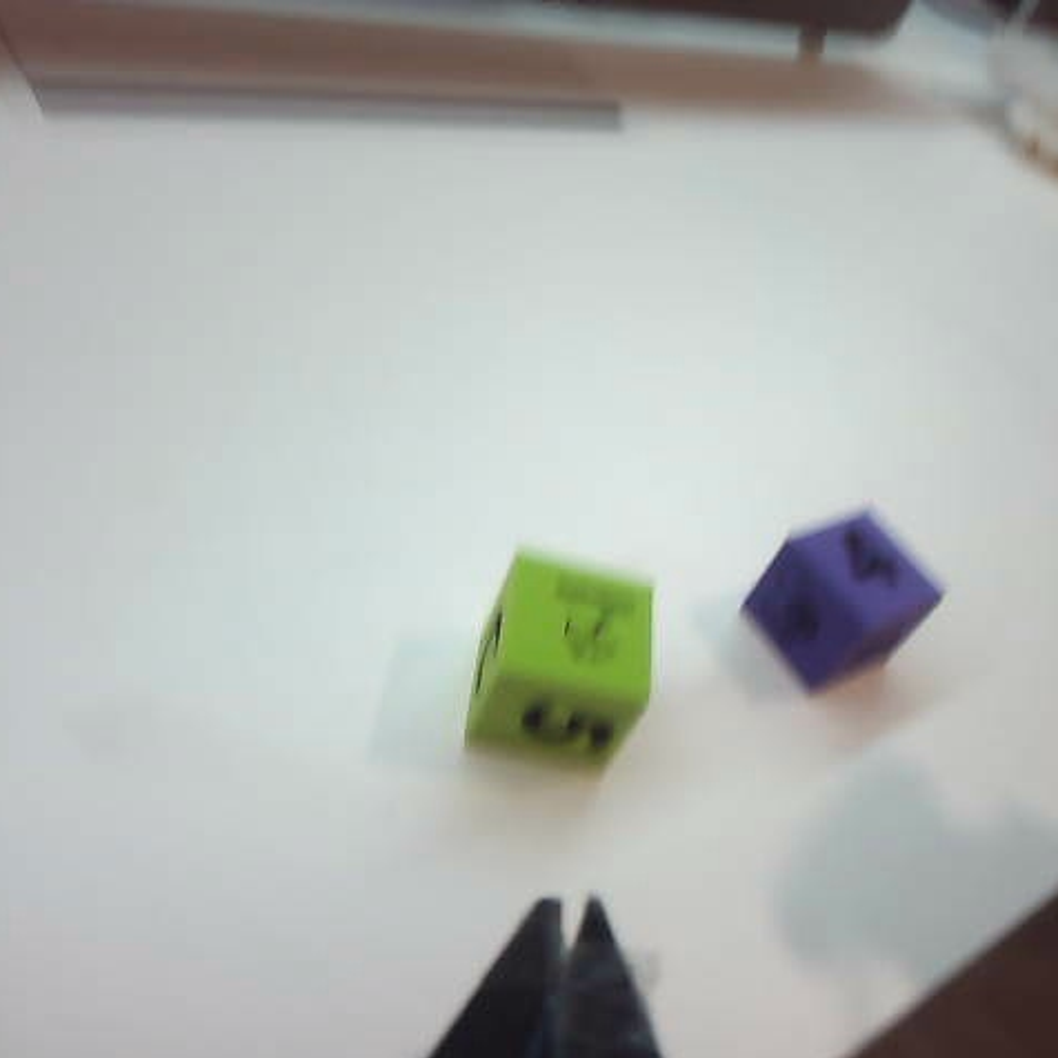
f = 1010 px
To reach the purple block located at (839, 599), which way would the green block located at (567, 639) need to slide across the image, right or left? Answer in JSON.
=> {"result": "right"}
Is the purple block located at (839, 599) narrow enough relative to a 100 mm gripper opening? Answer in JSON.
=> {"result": true}
